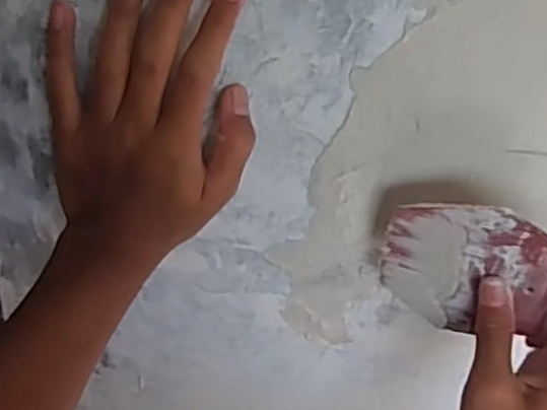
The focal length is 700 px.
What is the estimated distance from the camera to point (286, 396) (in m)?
0.549

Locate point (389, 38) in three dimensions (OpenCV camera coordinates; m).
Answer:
(0.057, -0.083, 0.349)

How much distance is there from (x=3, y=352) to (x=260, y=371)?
21.7 centimetres

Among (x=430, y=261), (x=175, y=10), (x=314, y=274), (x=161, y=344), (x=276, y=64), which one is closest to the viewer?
(x=175, y=10)

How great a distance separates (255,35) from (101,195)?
11.7 centimetres

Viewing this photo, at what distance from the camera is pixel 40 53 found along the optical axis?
1.148 ft

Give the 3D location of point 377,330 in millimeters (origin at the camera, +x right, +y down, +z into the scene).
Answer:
(73, 88, 498)

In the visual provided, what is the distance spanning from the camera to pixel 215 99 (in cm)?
36.8

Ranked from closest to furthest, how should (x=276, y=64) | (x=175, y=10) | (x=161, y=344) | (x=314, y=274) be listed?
(x=175, y=10) < (x=276, y=64) < (x=314, y=274) < (x=161, y=344)

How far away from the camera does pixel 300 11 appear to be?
0.339 meters

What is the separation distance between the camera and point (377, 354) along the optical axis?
517 mm

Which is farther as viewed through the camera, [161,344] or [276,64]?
[161,344]

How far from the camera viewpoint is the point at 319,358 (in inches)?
20.39

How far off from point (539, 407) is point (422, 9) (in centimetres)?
21.6

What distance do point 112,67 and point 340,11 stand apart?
0.369ft

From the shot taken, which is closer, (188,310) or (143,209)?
(143,209)

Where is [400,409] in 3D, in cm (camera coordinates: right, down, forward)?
(10.1, 16.3, 56.3)

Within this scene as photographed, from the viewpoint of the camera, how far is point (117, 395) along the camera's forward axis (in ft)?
1.799

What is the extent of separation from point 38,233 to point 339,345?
22.5cm

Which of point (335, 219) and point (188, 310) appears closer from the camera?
point (335, 219)

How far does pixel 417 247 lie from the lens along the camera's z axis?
40.1 cm

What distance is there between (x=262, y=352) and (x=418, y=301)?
0.436ft

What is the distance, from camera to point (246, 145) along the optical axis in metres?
0.363
